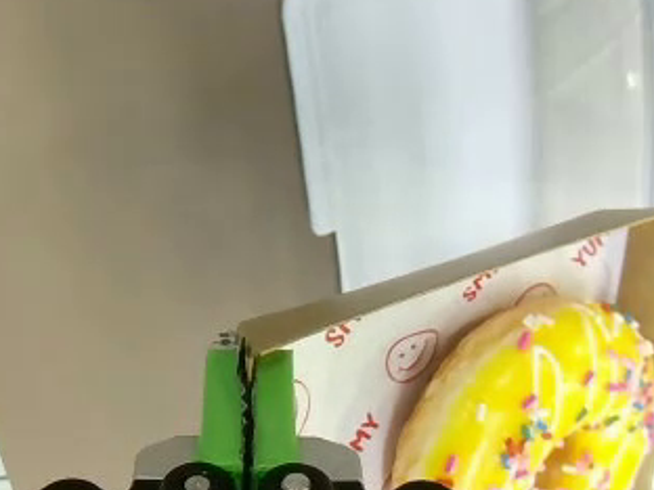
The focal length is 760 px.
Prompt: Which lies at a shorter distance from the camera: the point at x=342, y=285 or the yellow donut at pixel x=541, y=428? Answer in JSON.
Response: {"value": "yellow donut at pixel x=541, y=428"}

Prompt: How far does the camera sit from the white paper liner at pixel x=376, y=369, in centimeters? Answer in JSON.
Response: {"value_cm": 18.0}

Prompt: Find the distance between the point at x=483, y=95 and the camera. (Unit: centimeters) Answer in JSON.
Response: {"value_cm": 48.6}

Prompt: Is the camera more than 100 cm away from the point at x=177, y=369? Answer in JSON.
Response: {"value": false}

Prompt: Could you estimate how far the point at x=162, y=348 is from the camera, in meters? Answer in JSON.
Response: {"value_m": 0.520}

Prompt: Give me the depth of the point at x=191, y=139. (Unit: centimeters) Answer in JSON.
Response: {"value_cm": 46.9}

